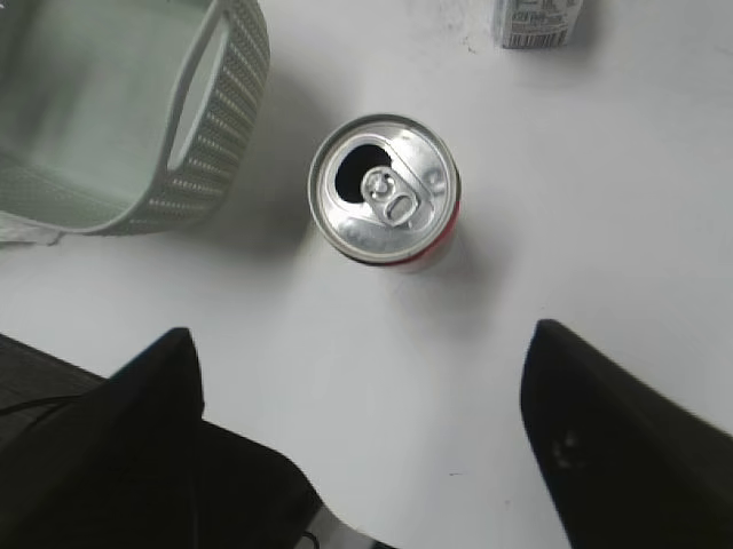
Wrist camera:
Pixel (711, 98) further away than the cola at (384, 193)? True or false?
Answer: True
